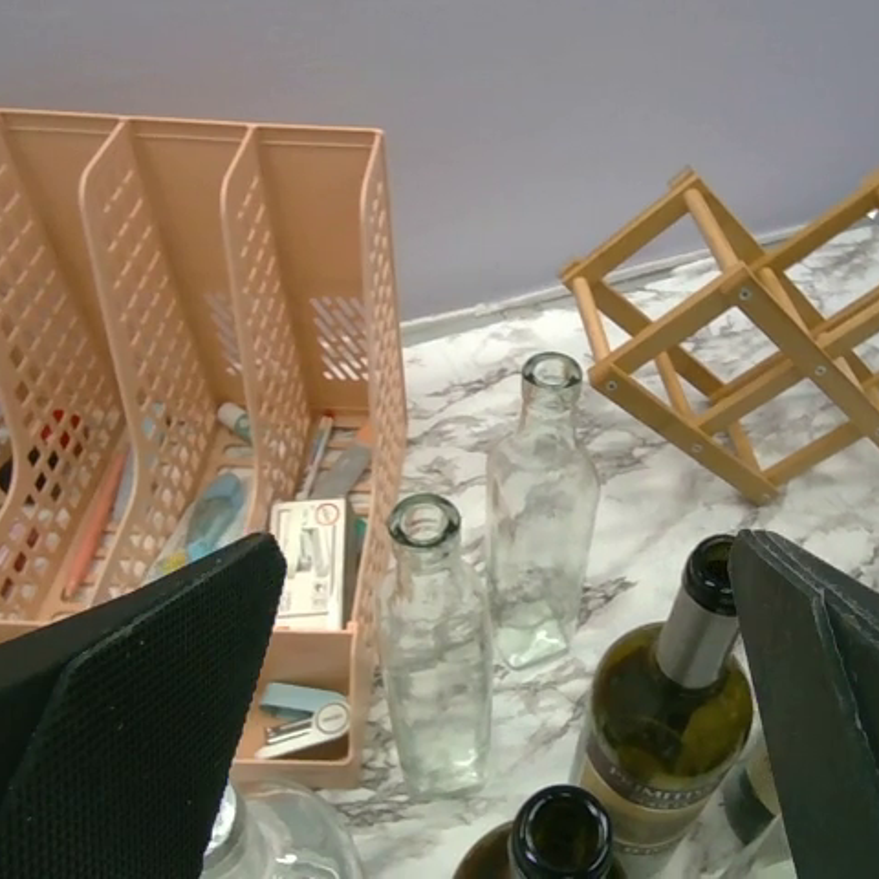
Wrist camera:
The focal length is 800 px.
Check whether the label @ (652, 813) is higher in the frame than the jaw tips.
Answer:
No.
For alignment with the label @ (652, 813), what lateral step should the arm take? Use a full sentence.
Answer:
The lateral move that lines the hand up with the label @ (652, 813) is 57 mm right.
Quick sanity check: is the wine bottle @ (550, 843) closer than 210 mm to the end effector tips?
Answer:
Yes
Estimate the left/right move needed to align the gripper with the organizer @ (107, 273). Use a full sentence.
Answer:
Compared with the fingertips, the organizer @ (107, 273) sits off to the side by 258 mm left.
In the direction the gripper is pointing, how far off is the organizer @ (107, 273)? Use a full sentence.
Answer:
The approach depth from the fingertips to the organizer @ (107, 273) is about 313 mm.
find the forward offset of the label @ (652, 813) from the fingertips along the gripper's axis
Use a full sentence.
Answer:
To be level with the label @ (652, 813), the gripper must still advance 23 mm.
